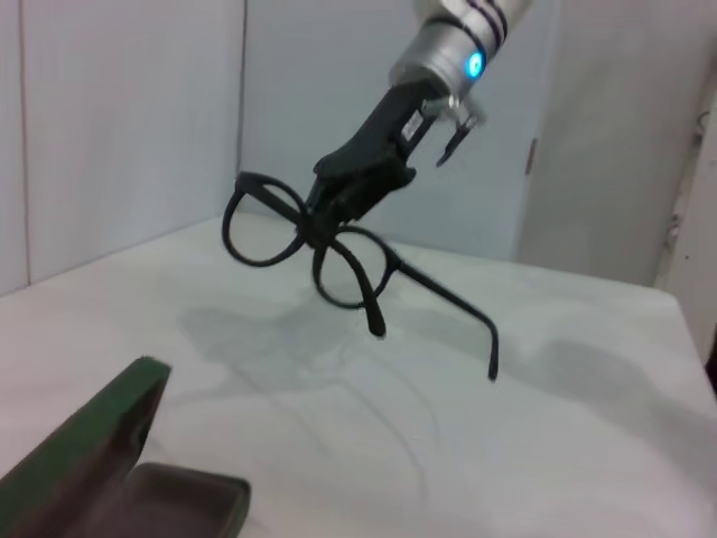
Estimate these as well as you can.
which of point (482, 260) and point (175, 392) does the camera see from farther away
point (482, 260)
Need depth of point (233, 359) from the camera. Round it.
53 centimetres
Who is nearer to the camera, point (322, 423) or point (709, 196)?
point (322, 423)
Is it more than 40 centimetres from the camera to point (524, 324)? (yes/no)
yes
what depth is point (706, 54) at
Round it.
164 centimetres
